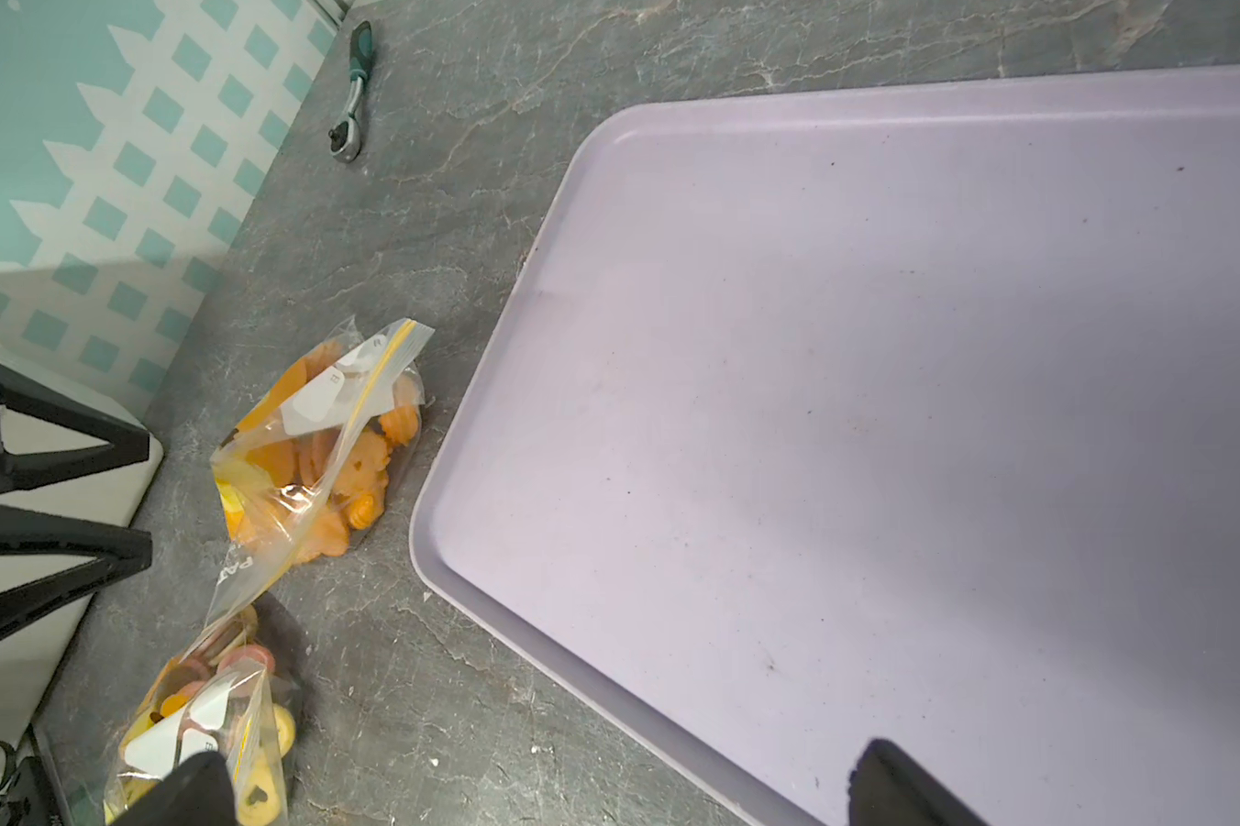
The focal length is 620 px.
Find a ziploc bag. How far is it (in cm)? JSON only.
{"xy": [207, 709], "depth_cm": 27.6}
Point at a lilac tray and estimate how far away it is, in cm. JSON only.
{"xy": [935, 441], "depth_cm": 22.1}
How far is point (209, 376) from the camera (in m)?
0.567
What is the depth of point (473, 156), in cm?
44.3
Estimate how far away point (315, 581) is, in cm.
39.3
